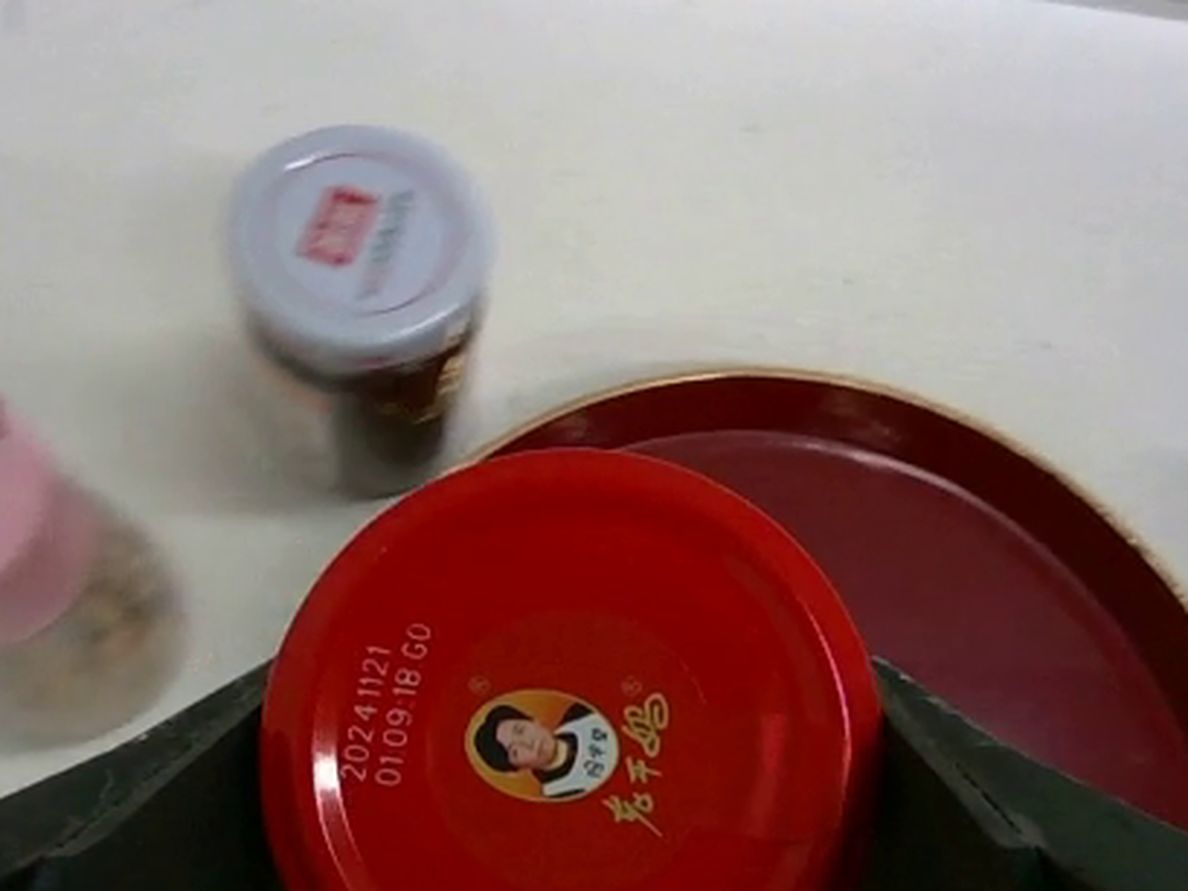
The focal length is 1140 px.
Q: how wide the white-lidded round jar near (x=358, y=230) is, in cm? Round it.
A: roughly 6 centimetres
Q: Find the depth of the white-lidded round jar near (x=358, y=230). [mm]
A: Close to 265 millimetres.
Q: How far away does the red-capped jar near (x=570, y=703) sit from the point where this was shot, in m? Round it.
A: Looks like 0.12 metres.
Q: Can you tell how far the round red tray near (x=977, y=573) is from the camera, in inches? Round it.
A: Approximately 14 inches.
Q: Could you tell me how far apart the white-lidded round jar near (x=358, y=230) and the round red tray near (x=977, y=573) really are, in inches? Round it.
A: Roughly 9 inches in a straight line.
